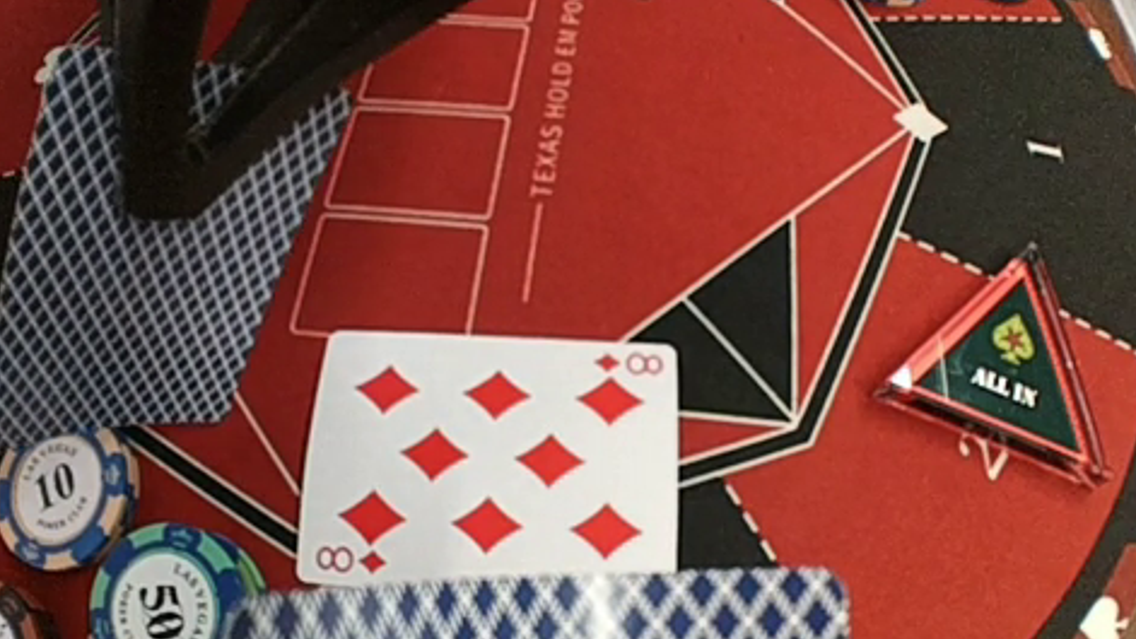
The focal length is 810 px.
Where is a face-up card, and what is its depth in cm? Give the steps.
Pixel: (469, 454)
Edge pixels: (307, 459), (676, 459)
Apparent span = 676 − 307 = 369 px
Real span ≈ 8.5 cm
Distance = focal length × real span / apparent span = 810 × 8.5 / 369 = 18.7 cm
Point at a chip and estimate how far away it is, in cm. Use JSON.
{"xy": [66, 495], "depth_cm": 16.2}
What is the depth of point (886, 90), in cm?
23.0
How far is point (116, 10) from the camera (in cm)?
9.6
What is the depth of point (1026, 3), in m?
0.25
